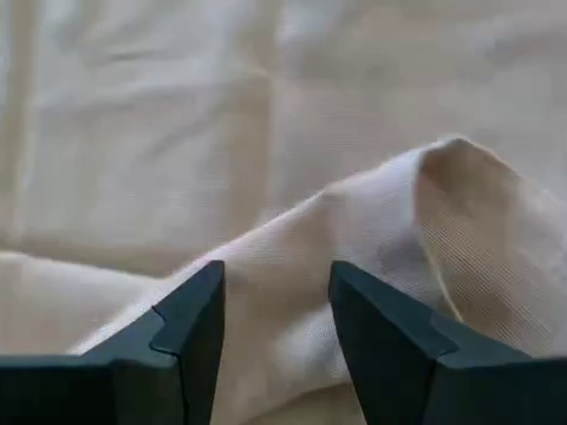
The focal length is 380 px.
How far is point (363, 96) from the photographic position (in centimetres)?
11.2

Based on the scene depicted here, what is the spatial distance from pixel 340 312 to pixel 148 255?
7.2 centimetres

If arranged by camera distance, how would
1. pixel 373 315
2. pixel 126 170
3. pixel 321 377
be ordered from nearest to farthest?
pixel 373 315 → pixel 321 377 → pixel 126 170

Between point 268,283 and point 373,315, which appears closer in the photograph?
point 373,315

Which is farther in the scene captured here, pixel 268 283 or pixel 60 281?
pixel 60 281

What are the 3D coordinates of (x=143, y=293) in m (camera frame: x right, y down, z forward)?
(-0.050, 0.029, 0.133)

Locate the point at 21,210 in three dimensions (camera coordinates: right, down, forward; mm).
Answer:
(-112, -1, 154)

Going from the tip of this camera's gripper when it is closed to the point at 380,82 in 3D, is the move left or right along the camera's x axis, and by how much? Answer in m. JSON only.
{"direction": "right", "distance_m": 0.026}

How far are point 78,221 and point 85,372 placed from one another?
128 mm

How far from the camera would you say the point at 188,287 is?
83 mm

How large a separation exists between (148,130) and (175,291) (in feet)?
0.25

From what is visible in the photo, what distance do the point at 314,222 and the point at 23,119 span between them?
13.4 centimetres

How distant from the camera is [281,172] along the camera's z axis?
119 mm

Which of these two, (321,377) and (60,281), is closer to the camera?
(321,377)

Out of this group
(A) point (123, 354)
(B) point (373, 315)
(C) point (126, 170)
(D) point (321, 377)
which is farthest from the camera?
(C) point (126, 170)

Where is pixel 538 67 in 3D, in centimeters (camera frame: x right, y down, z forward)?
(6.2, -3.5, 9.9)

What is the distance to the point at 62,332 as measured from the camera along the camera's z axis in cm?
14.4

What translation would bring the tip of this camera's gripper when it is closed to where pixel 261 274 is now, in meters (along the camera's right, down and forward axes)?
(-0.008, 0.000, 0.008)

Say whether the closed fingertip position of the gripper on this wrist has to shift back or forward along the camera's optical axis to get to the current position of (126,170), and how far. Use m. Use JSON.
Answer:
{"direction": "forward", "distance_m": 0.027}

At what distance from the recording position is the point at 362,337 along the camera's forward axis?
86 mm

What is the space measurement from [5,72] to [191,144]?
0.10m

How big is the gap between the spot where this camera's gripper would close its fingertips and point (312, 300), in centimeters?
1.4

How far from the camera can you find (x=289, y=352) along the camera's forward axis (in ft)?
0.39

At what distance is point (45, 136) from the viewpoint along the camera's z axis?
15.1 centimetres

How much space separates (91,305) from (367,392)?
10.7 cm

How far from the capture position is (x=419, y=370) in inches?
2.57

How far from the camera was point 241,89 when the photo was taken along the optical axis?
0.12 meters
